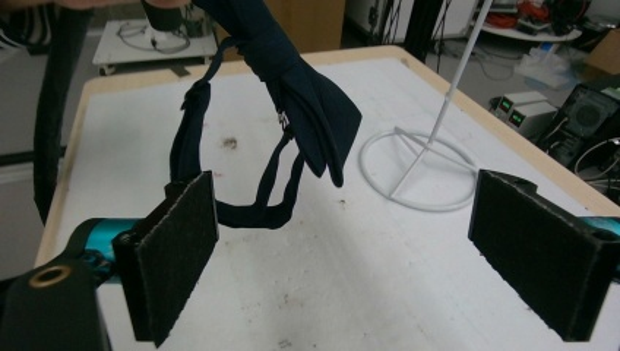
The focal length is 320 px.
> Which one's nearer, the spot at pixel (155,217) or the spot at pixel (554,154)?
the spot at pixel (155,217)
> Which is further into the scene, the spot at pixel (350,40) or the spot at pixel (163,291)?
the spot at pixel (350,40)
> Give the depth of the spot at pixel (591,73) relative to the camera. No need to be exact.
205 cm
